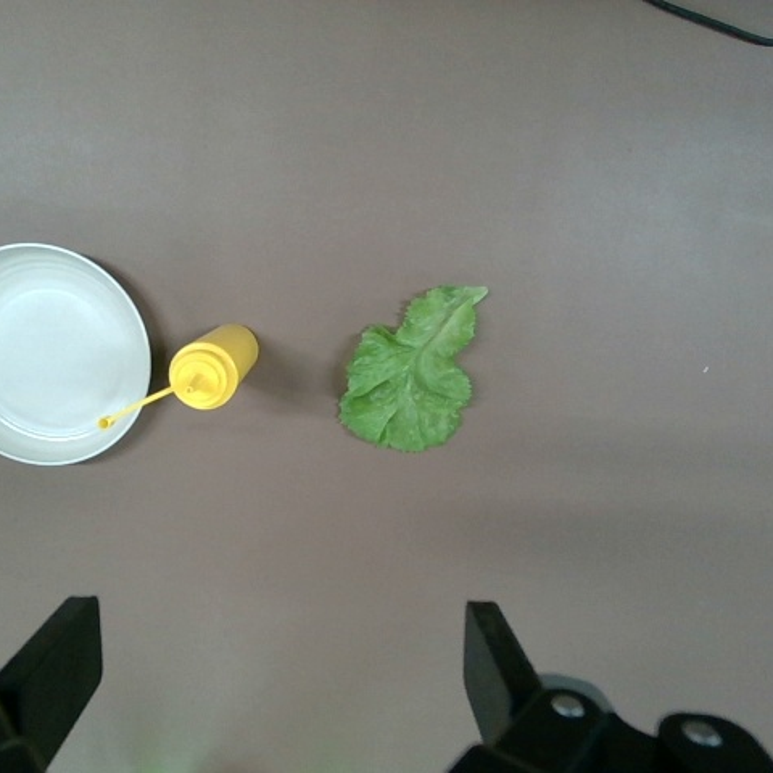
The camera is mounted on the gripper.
Input: Looking at the wrist feed, should the fingers be moved up or down to point at the lettuce leaf at (414, 371)?
Output: up
Input: need to line the fingers up with the lettuce leaf at (414, 371), which way, left or right?
Output: right
Input: Advance the TCP 0.3 m along its approach direction: would it remain short of the lettuce leaf at (414, 371)?
Output: Yes
